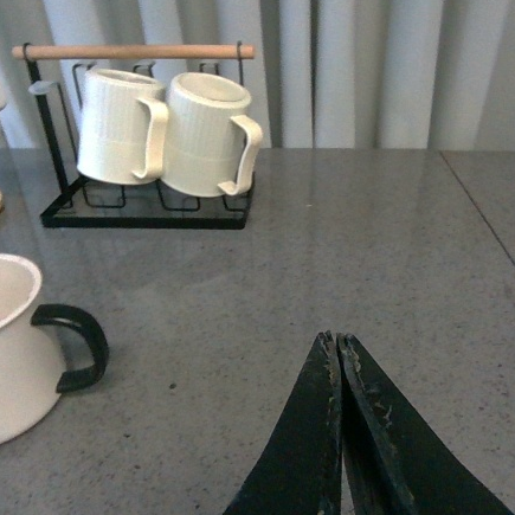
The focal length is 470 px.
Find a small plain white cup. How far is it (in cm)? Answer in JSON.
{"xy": [126, 114], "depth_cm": 42.9}
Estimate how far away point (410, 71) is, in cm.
65.4
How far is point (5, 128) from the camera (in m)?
0.719
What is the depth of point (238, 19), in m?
0.635
